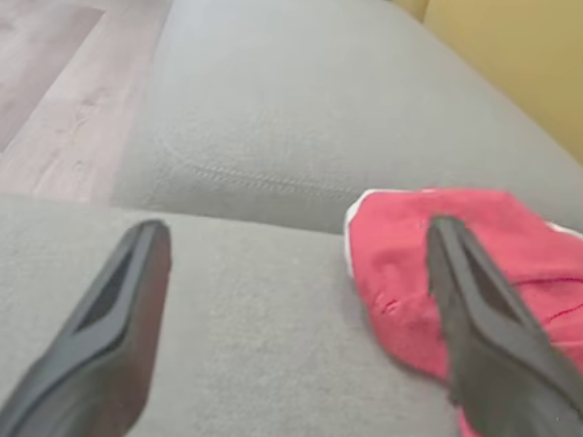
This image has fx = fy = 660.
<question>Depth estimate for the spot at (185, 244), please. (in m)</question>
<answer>Its depth is about 0.424 meters.</answer>
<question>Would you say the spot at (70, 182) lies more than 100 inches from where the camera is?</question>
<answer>Nope</answer>
